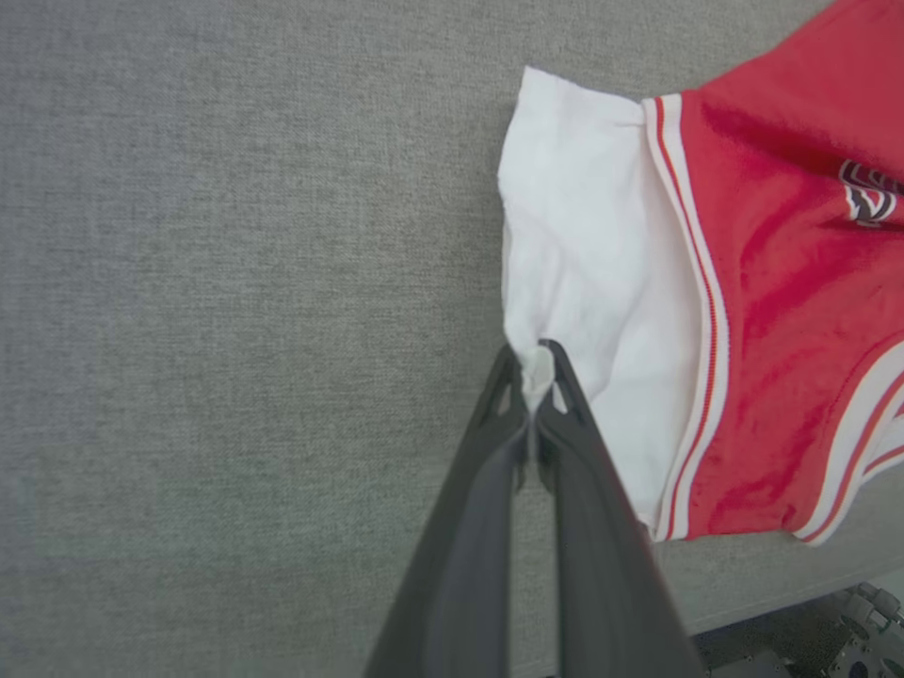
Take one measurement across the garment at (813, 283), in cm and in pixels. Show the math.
True size ≈ 19.0 cm
Edge pixels: (762, 57), (859, 486)
Apparent size = √((859 - 762)² + (486 - 57)²) = 440 px
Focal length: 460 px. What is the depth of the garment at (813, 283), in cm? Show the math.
Depth = focal length × true size / apparent size = 460 × 19.0 / 440 = 19.9 cm
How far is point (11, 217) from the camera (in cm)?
12.2
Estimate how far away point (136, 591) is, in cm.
12.4
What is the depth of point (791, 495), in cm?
18.7
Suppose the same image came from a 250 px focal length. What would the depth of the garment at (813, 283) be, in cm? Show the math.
Depth = focal length × true size / apparent size = 250 × 19.0 / 440 = 10.8 cm
